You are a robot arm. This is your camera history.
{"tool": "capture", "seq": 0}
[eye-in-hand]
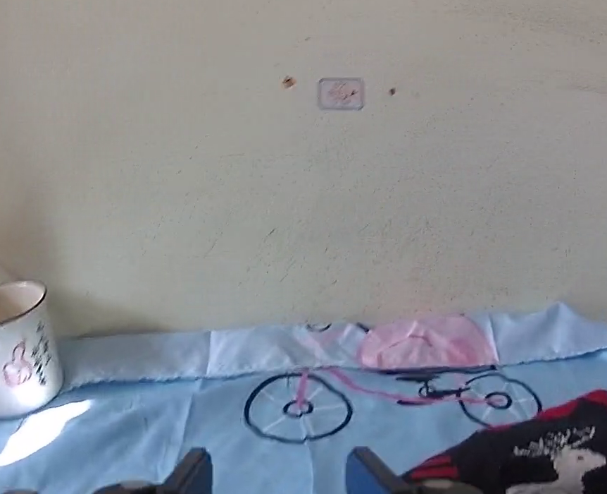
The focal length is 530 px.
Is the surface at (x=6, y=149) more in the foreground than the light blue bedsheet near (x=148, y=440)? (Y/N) N.
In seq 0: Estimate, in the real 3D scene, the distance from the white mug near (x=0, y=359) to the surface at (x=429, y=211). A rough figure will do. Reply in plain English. Estimated: 35 cm.
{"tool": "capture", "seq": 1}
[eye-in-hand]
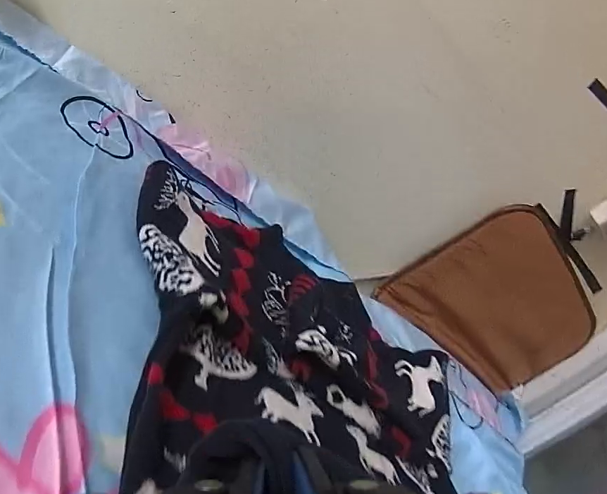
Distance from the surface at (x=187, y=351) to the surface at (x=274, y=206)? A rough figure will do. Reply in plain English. The distance is about 29 cm.
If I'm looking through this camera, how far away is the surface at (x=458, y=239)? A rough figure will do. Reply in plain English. I'd say 63 cm.
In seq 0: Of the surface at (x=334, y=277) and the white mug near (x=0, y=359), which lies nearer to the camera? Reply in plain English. It looks like the white mug near (x=0, y=359) is nearer.
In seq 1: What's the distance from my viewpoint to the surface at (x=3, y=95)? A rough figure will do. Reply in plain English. Roughly 34 cm from the viewpoint.
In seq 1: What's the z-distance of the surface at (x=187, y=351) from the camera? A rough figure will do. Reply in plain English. 30 cm or so.
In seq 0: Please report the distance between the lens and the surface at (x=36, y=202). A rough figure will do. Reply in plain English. Its depth is about 40 cm.
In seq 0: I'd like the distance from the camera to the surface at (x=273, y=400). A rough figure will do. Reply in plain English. Somewhere near 37 cm.
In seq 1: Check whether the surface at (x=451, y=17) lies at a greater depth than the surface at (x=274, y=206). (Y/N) N.
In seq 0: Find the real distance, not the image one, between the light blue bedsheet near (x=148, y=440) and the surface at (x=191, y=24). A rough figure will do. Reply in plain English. The distance is about 30 cm.
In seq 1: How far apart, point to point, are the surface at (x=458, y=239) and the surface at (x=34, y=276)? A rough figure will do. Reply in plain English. I get 51 cm.
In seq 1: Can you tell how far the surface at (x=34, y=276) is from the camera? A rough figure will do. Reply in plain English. Close to 26 cm.
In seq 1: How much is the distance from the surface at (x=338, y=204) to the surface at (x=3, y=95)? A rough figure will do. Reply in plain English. Somewhere around 38 cm.
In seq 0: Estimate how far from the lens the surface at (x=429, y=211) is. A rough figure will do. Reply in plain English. Looks like 42 cm.
